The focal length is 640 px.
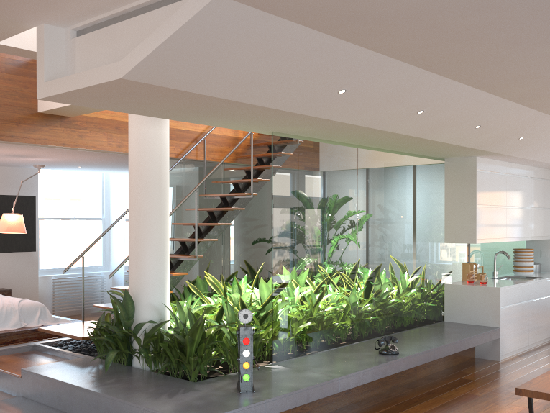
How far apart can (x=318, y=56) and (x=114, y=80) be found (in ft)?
3.68

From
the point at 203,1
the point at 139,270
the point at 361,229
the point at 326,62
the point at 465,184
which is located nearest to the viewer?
the point at 203,1

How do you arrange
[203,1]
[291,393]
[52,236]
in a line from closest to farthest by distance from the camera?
1. [203,1]
2. [291,393]
3. [52,236]

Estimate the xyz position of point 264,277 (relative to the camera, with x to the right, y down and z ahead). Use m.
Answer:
(-0.14, 0.96, 8.64)

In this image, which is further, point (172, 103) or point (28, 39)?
point (28, 39)

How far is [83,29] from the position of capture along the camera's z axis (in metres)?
3.90

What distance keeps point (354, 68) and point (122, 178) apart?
7654 millimetres

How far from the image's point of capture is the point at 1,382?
210 inches

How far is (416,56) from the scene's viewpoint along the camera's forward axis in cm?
384

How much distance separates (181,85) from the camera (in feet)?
11.7

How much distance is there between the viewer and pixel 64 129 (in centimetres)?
642

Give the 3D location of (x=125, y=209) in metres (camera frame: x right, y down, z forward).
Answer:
(-2.47, 0.04, 10.66)

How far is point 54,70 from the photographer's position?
3914 millimetres

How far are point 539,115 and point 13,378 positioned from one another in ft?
16.7

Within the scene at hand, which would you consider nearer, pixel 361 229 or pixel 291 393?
pixel 291 393

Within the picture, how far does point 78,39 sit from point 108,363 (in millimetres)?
2412

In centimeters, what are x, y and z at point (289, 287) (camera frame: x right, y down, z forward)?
(12, 68, 534)

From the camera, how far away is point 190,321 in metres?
4.86

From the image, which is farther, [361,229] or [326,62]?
[361,229]

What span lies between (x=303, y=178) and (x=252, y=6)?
8.62ft

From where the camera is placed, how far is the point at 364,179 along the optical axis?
6179 mm

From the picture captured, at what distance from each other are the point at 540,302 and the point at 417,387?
282 cm

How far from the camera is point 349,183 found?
5.99m
